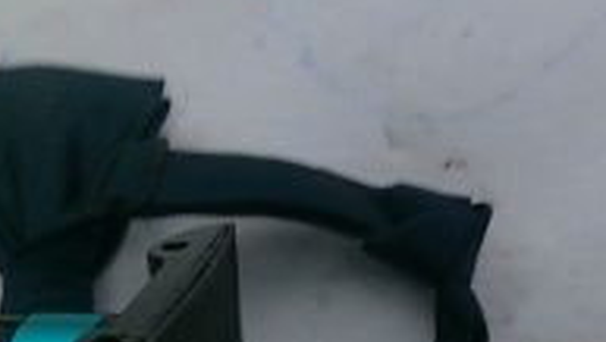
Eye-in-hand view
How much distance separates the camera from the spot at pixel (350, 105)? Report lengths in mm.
Estimated at 158 millimetres.
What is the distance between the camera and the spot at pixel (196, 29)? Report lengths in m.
0.175 metres, roughly.
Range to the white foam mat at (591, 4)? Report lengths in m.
Roughly 0.155 metres from the viewpoint.
